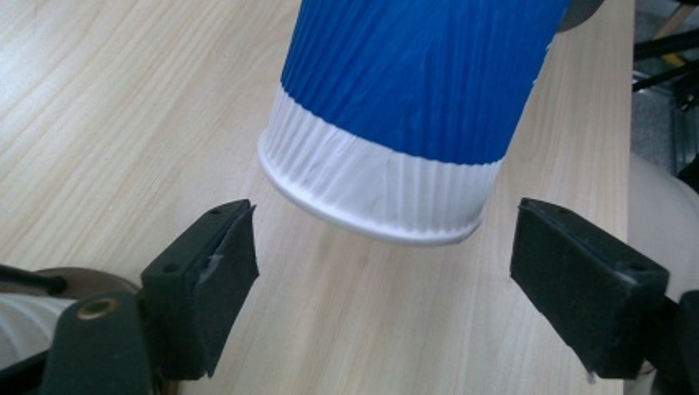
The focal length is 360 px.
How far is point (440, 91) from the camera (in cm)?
7.8
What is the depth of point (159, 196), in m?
0.20
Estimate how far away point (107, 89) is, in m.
0.22
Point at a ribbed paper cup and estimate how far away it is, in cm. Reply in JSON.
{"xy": [409, 76], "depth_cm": 7.7}
